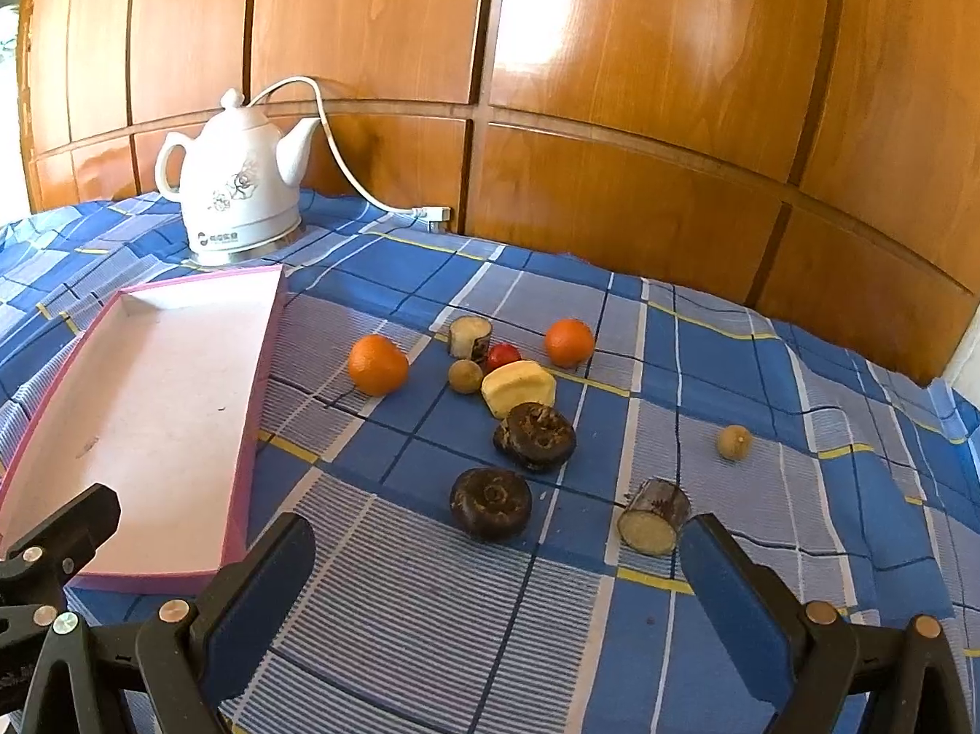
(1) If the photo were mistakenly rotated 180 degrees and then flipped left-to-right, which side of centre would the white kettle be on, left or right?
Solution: left
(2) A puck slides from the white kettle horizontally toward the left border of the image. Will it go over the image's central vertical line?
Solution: no
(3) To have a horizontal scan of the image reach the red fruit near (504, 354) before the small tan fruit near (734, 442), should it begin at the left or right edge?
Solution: left
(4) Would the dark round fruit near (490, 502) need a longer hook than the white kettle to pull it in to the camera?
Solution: no
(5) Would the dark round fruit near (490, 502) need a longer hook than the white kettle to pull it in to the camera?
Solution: no
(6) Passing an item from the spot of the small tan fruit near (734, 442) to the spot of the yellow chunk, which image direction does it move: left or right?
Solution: left
